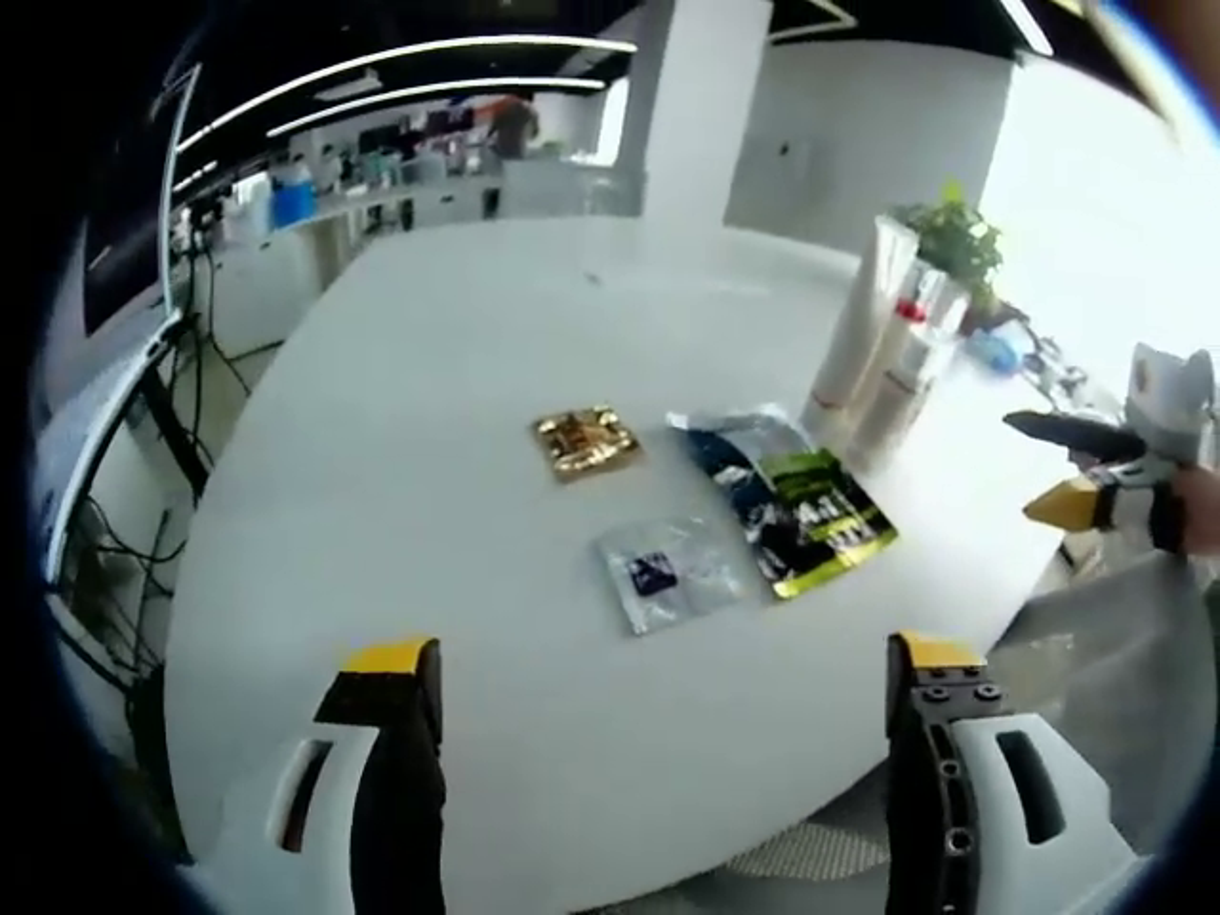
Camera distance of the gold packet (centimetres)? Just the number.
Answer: 27.5
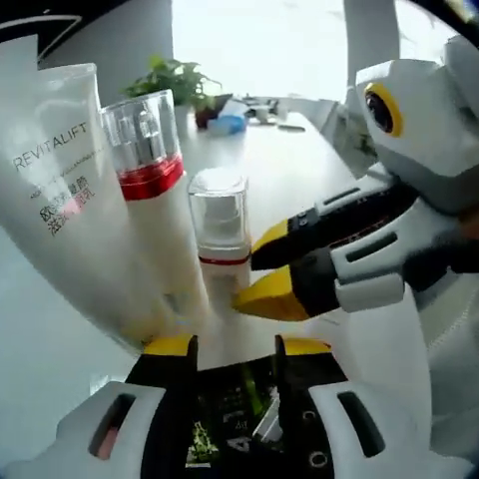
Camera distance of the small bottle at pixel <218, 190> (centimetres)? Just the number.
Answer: 9.2
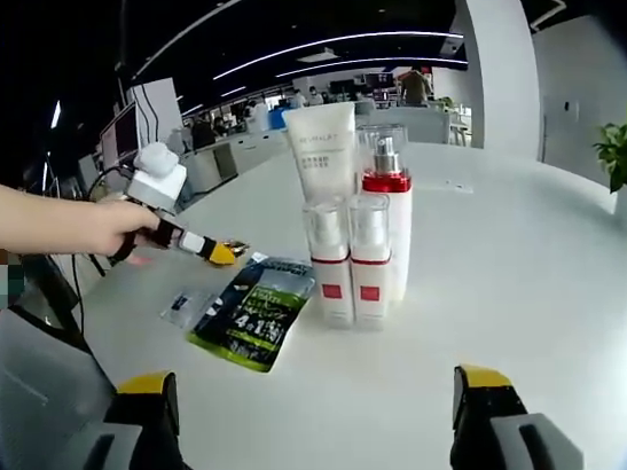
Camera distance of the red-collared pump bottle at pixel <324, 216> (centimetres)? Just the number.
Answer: 15.6
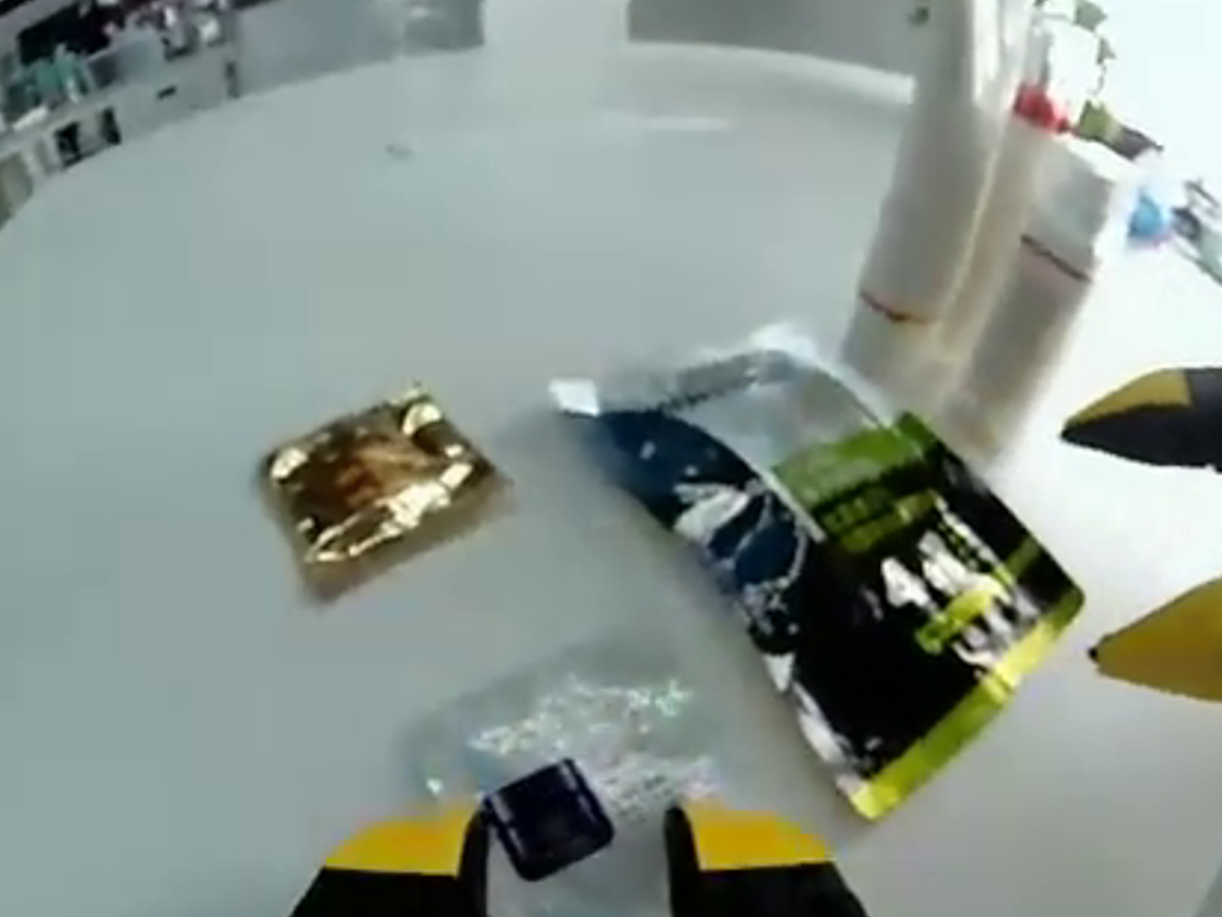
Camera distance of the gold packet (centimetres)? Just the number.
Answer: 18.4
